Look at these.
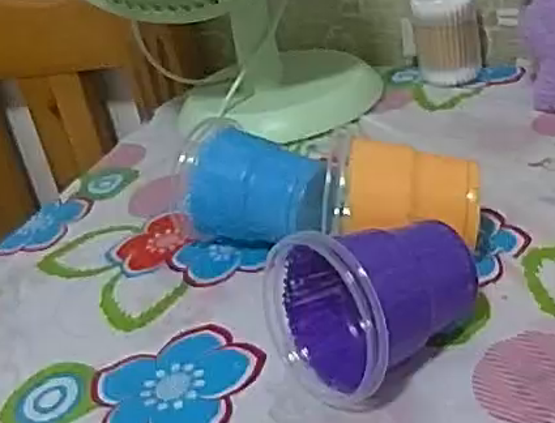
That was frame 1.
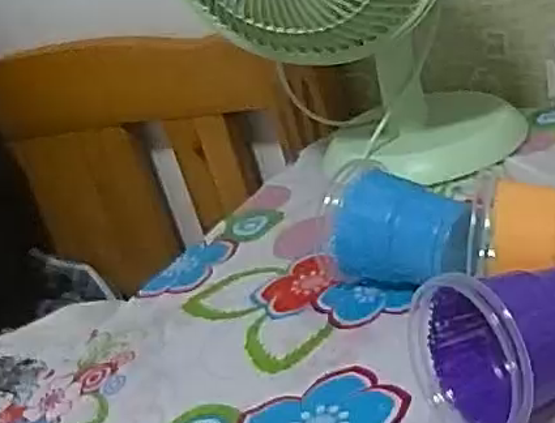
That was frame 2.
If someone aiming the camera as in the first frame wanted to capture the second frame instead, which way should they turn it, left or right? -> left
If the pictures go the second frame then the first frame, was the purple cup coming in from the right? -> yes
